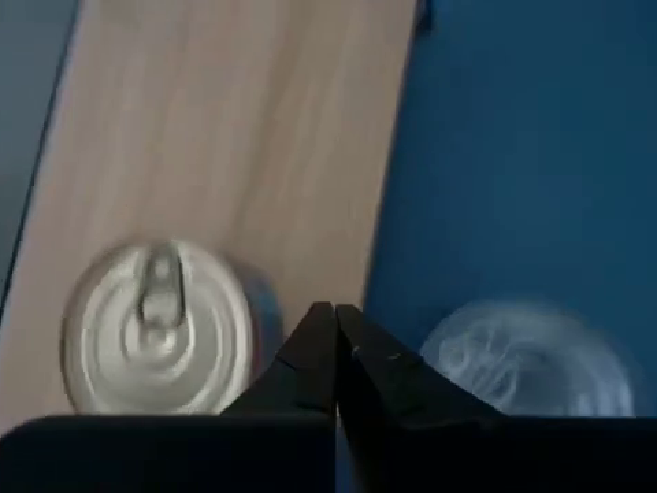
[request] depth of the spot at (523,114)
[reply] 22.5 cm
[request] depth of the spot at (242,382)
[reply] 15.8 cm
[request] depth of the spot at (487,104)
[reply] 23.0 cm
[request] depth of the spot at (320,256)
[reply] 19.6 cm
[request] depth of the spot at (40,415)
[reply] 22.2 cm
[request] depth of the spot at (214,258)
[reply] 16.8 cm
